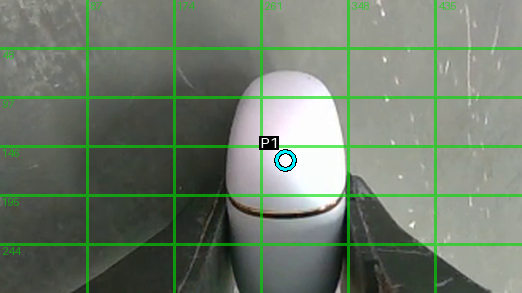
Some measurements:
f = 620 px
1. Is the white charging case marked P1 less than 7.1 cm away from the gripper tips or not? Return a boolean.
true
